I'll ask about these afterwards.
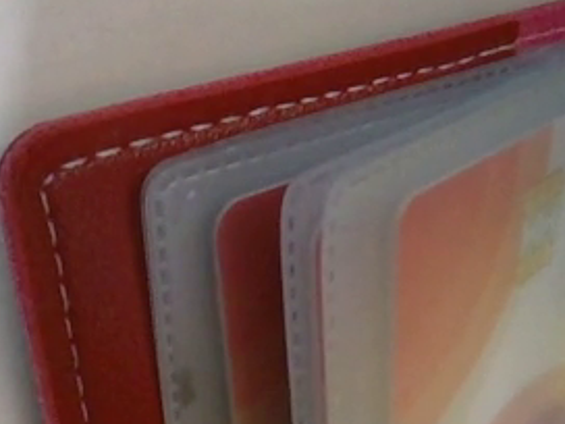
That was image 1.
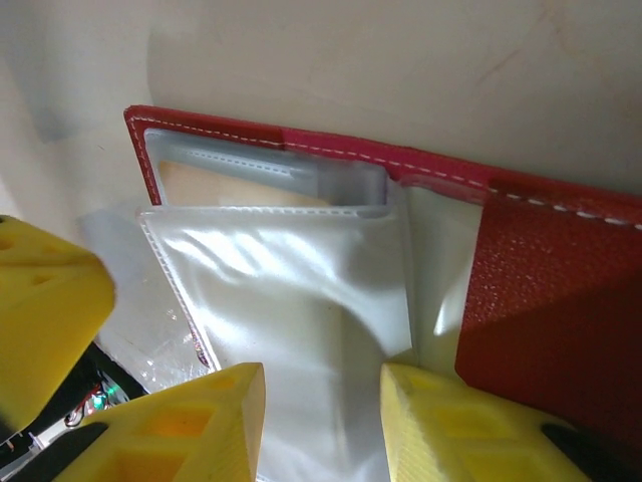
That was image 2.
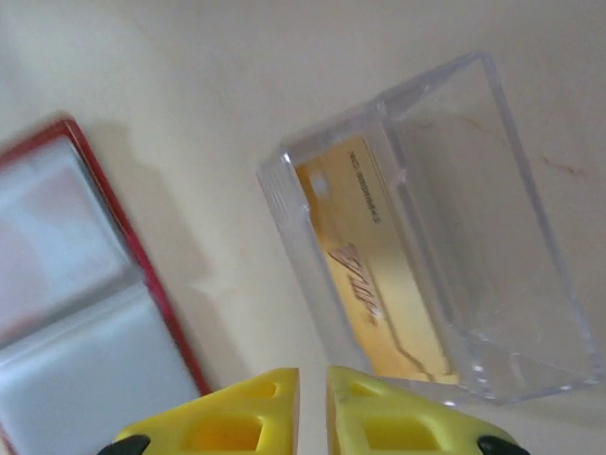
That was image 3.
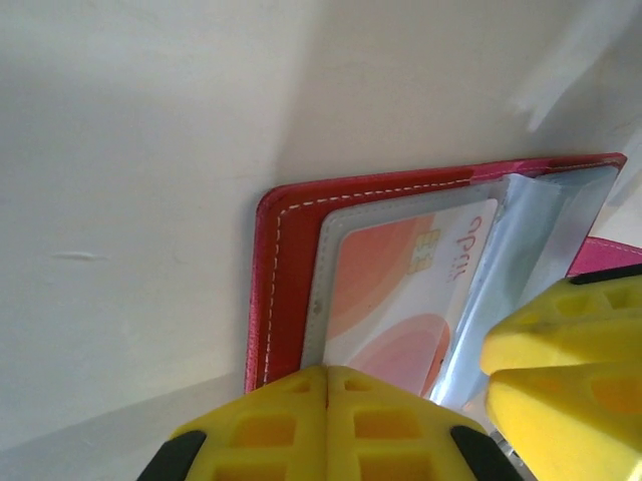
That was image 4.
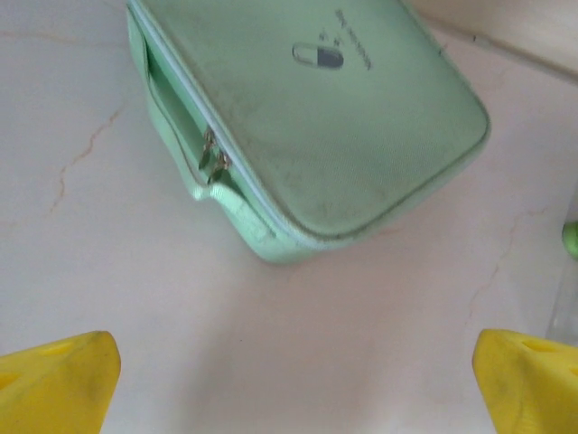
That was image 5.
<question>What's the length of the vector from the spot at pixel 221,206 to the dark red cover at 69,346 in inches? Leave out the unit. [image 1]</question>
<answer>0.7</answer>
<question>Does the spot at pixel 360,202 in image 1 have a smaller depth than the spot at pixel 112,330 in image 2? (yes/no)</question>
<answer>Yes.</answer>
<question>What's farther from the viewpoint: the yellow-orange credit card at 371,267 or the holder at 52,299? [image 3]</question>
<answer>holder</answer>
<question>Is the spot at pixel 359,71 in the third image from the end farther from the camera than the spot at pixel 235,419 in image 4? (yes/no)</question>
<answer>Yes.</answer>
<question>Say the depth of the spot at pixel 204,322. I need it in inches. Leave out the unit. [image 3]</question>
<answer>7.9</answer>
